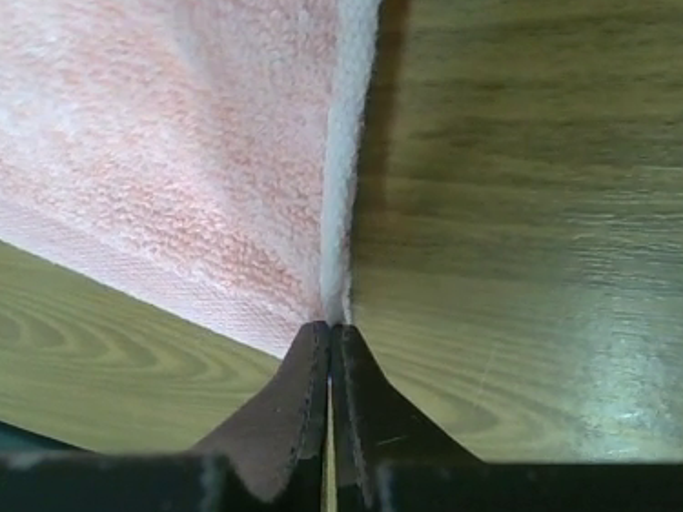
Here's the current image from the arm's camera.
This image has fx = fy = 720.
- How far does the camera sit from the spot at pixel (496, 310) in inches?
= 6
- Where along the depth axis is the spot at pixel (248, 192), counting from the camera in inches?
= 6
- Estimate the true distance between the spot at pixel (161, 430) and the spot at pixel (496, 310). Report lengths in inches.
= 6
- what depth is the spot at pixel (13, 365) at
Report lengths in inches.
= 11
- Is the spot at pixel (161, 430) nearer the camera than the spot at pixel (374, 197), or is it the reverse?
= spot at pixel (374, 197)
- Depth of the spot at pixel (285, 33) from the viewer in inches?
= 5
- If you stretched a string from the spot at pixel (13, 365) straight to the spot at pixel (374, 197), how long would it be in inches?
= 8
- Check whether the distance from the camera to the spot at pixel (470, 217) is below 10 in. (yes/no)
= Yes
